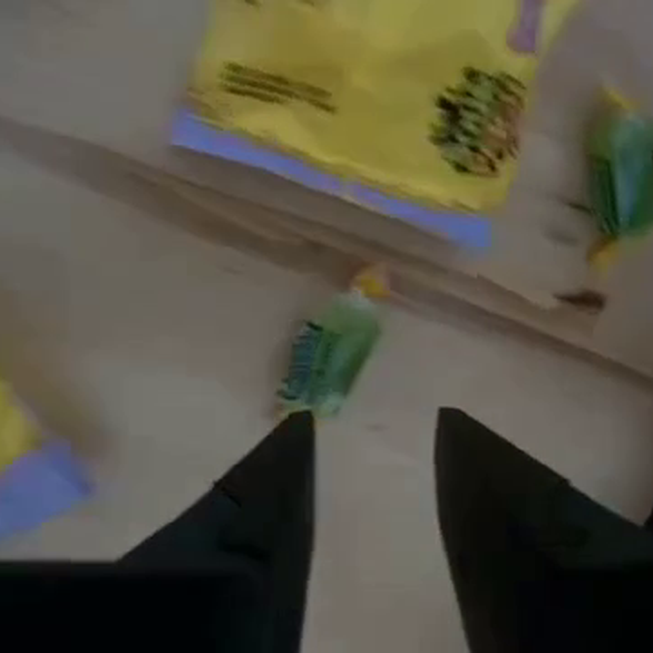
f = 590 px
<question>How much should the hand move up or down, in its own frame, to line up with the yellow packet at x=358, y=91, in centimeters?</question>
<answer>Up by 5.9 cm.</answer>
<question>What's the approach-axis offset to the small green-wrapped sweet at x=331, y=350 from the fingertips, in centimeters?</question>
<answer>About 4.3 cm.</answer>
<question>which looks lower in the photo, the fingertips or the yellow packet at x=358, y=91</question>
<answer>The fingertips.</answer>
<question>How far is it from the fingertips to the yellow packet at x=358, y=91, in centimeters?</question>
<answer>About 7.4 cm.</answer>
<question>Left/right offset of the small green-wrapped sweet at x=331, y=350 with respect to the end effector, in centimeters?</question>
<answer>Left by 0.5 cm.</answer>
